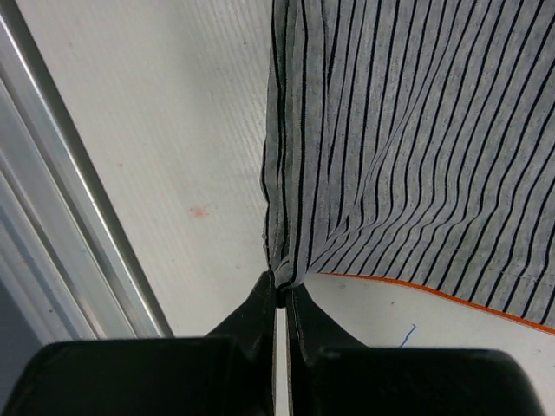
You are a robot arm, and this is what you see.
Determine the distance from the spot at <298, 40> to the spot at <14, 363>. I need it in inches.
Answer:
11.7
From the camera, how far is the spot at <414, 186> (inches)?
Answer:
5.7
whats closer to the camera the spot at <14, 363> or the spot at <298, 40>
Answer:
spot at <298, 40>
nearer the camera? the spot at <505, 70> or the spot at <47, 164>
Answer:
spot at <505, 70>
